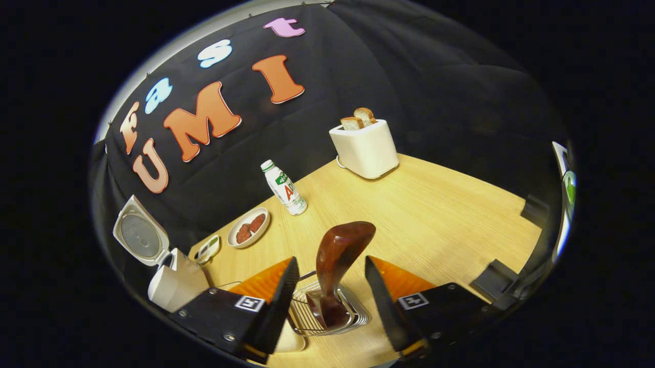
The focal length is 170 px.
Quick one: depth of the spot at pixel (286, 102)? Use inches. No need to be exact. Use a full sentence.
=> From the lens, the spot at pixel (286, 102) is about 25 inches away.
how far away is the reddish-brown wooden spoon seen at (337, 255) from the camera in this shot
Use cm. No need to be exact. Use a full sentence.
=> From the viewpoint of this photo, the reddish-brown wooden spoon seen at (337, 255) is 10 centimetres away.
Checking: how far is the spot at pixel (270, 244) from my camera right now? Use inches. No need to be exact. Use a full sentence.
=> The spot at pixel (270, 244) appears at a camera distance of 17 inches.
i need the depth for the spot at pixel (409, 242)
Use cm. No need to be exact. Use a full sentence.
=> Relative to the camera, the spot at pixel (409, 242) sits at a depth of 25 centimetres.
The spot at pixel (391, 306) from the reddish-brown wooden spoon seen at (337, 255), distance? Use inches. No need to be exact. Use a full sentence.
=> The 3D distance between the spot at pixel (391, 306) and the reddish-brown wooden spoon seen at (337, 255) comes to 2 inches.
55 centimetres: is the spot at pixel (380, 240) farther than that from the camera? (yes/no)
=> No
